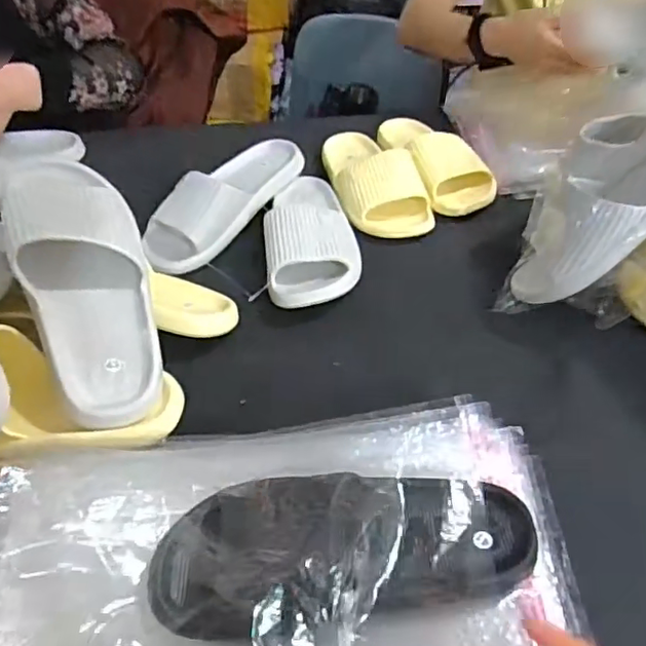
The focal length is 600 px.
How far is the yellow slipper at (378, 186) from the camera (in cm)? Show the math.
Edges: (355, 132), (402, 239)
Real size across the view ≈ 15.7 cm
Size in pixels = √((402 - 355)² + (239 - 132)²) = 117 px
Distance = focal length · real size / size in pixels = 600 · 15.7 / 117 = 80.5 cm
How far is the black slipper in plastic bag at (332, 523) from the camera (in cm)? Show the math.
Edges: (148, 577), (531, 513)
Real size across the view ≈ 25.5 cm
Size in pixels = √((531 - 148)² + (577 - 513)²) = 388 px
Distance = focal length · real size / size in pixels = 600 · 25.5 / 388 = 39.4 cm
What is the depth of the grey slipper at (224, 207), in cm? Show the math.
Edges: (154, 269), (285, 139)
Real size across the view ≈ 23.6 cm
Size in pixels = √((285 - 154)² + (269 - 139)²) = 185 px
Distance = focal length · real size / size in pixels = 600 · 23.6 / 185 = 76.5 cm
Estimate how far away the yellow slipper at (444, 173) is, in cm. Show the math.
Edges: (398, 117), (477, 211)
Real size across the view ≈ 17.4 cm
Size in pixels = √((477 - 398)² + (211 - 117)²) = 123 px
Distance = focal length · real size / size in pixels = 600 · 17.4 / 123 = 84.9 cm
